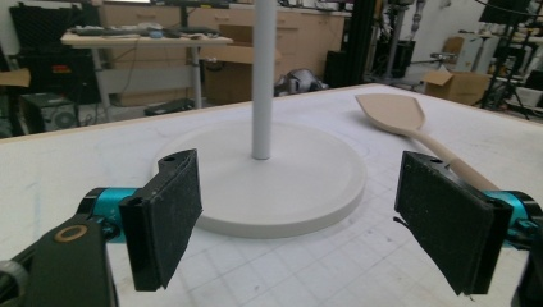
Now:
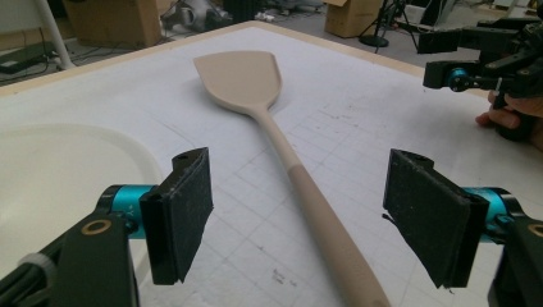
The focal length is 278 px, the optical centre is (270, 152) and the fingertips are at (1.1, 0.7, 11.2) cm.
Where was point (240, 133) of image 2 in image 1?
[396, 144]
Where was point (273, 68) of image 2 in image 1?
[416, 107]
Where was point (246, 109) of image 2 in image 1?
[400, 129]
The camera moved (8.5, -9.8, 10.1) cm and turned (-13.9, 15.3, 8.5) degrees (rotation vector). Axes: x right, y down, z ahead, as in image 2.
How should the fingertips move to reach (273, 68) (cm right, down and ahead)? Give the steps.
Match in image 1: (416, 107)
Lens distortion: small
With the camera's turn undone = (416, 107) rotated by (13.9, -15.3, -8.5) degrees = (326, 25)
Disparity in x = 326 - 273 = 53 px
Pixels from centre = 326 - 270 = 56 px
Depth = (focal length * move right - pixels from centre * move ahead) / disparity = (278 * 8.5 - 56 * 10.1) / 53 = (2363 - 565.6) / 53 = 1797.4 / 53 = 33.9 cm
Right of the camera = (x - centre x) * depth / focal length = (273 - 270) * 33.9 / 278 = 0.4 cm
Down from the camera = (y - centre y) * depth / focal length = (68 - 152) * 33.9 / 278 = -10.2 cm
Offset = (right, down, depth) - fingertips = (0.4, -10.2, 33.9) - (1.1, 0.7, 11.2) = (-0.7, -10.9, 22.7) cm
Is that point where the fingertips would close? no
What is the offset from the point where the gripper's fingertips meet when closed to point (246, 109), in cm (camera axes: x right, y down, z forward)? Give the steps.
Match in image 1: (400, 129)
Lens distortion: small
With the camera's turn undone = (400, 129) rotated by (13.9, -15.3, -8.5) degrees = (313, 50)
Disparity in x = 313 - 246 = 67 px
Pixels from centre = 313 - 270 = 43 px
Depth = (focal length * move right - pixels from centre * move ahead) / disparity = (278 * 8.5 - 43 * 10.1) / 67 = (2363 - 434.3) / 67 = 1928.7 / 67 = 28.8 cm
Right of the camera = (x - centre x) * depth / focal length = (246 - 270) * 28.8 / 278 = -2.5 cm
Down from the camera = (y - centre y) * depth / focal length = (109 - 152) * 28.8 / 278 = -4.5 cm
Offset = (right, down, depth) - fingertips = (-2.5, -4.5, 28.8) - (1.1, 0.7, 11.2) = (-3.6, -5.2, 17.6) cm
Is that point where the fingertips would close? no
